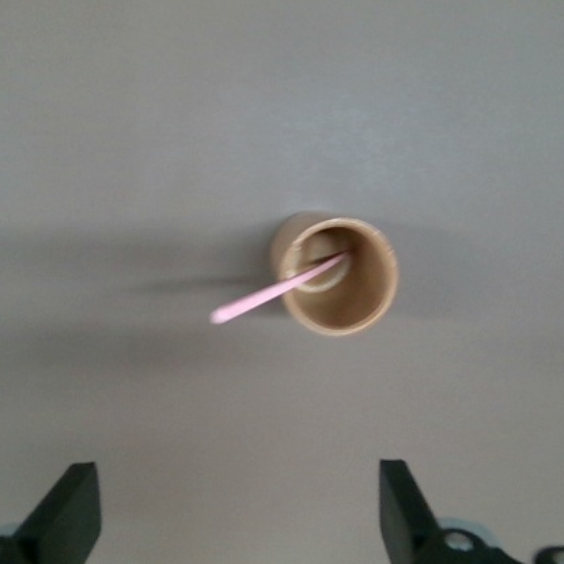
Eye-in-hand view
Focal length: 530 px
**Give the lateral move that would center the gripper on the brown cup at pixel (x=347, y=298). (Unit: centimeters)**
From here, 7.2 cm to the right.

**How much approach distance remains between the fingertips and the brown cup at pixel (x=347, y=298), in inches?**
Around 10.2 in forward.

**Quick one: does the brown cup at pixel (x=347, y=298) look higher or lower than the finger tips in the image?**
In the image, the brown cup at pixel (x=347, y=298) appears higher than the finger tips.

